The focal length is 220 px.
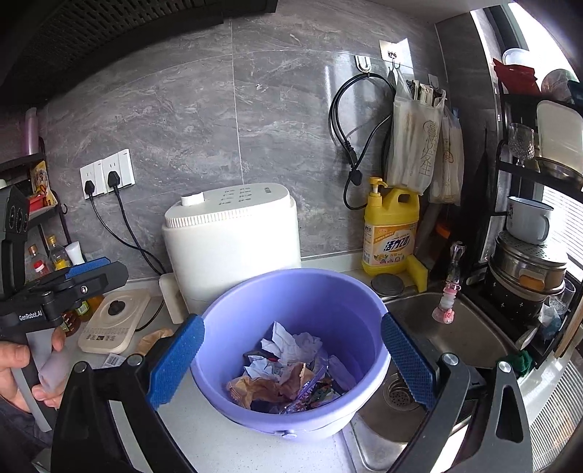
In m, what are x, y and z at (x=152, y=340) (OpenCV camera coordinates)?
(-0.276, 0.182, 0.357)

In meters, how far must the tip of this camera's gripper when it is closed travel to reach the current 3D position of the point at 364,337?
0.145

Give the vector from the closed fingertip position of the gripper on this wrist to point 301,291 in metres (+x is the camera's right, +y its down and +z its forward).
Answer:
(0.012, 0.017, 0.155)

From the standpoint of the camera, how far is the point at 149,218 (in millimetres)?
455

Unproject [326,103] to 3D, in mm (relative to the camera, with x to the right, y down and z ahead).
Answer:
(77, -323, 413)

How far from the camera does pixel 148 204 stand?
0.441 meters

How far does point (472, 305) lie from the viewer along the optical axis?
383 millimetres

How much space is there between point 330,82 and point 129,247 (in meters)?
0.635

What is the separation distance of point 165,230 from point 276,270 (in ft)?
0.523

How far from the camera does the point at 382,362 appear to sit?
5.73 inches

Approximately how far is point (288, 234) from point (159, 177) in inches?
13.72

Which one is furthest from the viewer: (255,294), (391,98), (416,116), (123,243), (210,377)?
(123,243)

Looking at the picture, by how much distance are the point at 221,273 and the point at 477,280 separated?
1.862ft

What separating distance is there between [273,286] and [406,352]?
0.216m

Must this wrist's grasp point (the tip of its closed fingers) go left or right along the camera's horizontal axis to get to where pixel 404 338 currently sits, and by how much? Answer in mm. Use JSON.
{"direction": "right", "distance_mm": 48}

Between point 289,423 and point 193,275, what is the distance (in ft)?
0.727

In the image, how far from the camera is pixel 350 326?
0.257 metres

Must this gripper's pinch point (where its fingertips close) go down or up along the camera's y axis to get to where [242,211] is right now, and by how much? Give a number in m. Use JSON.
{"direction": "up", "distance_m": 0.082}

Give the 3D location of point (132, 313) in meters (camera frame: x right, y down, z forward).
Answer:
(-0.377, 0.152, 0.417)

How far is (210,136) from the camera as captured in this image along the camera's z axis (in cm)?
40.8

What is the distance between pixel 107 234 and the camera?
17.44 inches

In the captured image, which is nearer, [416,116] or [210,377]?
[210,377]

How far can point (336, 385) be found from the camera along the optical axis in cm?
22.5

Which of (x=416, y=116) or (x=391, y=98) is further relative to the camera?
(x=391, y=98)

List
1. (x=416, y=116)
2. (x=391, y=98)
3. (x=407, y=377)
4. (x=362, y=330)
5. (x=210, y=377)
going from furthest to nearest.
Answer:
1. (x=391, y=98)
2. (x=416, y=116)
3. (x=362, y=330)
4. (x=210, y=377)
5. (x=407, y=377)

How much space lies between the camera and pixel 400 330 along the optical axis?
8.7cm

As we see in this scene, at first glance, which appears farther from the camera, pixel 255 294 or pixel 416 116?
pixel 416 116
